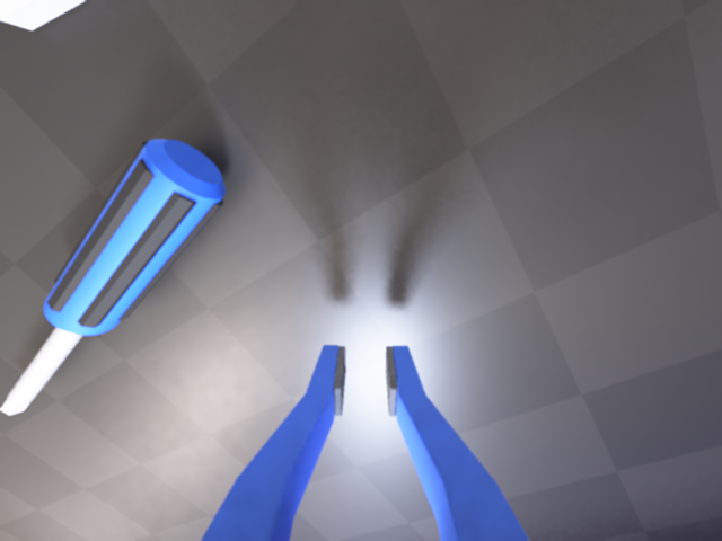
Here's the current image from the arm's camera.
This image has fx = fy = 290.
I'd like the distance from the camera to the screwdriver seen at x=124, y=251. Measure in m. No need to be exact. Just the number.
0.09
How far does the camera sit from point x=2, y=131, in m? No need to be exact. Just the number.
0.10
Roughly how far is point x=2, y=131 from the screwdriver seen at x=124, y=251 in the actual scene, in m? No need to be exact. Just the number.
0.07
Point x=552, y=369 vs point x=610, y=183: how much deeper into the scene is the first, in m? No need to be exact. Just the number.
0.03
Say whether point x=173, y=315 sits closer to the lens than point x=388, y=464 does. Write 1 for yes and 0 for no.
1
